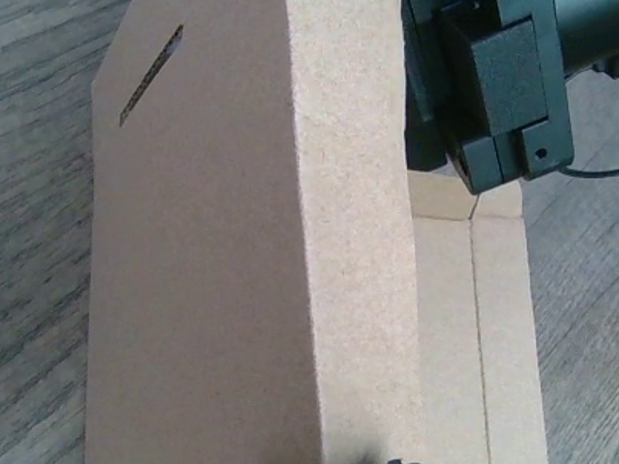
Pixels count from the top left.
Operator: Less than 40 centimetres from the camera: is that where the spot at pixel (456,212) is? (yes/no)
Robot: Yes.
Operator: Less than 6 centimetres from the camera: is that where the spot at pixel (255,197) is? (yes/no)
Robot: No.
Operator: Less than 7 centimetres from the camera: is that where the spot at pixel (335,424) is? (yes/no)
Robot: No.
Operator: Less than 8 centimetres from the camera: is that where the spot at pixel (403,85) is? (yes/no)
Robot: No.
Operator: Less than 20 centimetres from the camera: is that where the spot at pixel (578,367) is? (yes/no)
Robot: No.
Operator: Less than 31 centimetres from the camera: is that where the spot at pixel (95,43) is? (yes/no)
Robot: Yes.
